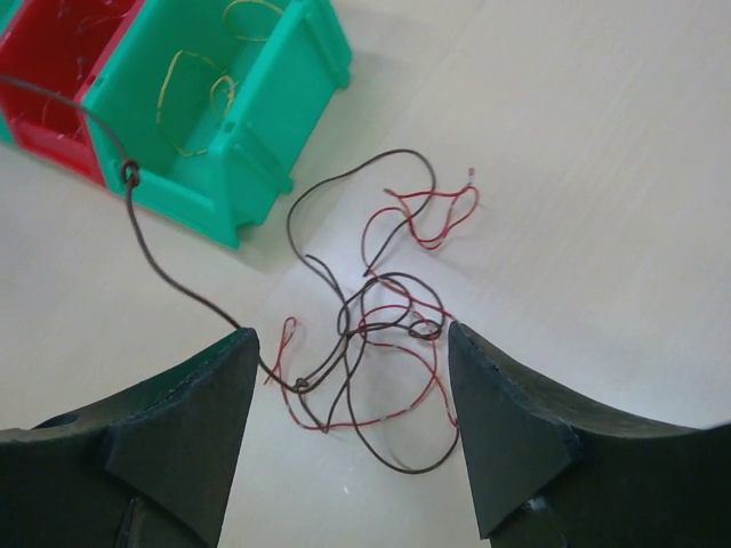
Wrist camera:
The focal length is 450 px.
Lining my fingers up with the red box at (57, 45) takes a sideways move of 24 centimeters left.
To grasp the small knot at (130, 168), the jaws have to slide left.
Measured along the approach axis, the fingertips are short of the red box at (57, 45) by 30 centimeters.
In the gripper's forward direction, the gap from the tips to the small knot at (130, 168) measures 16 centimeters.
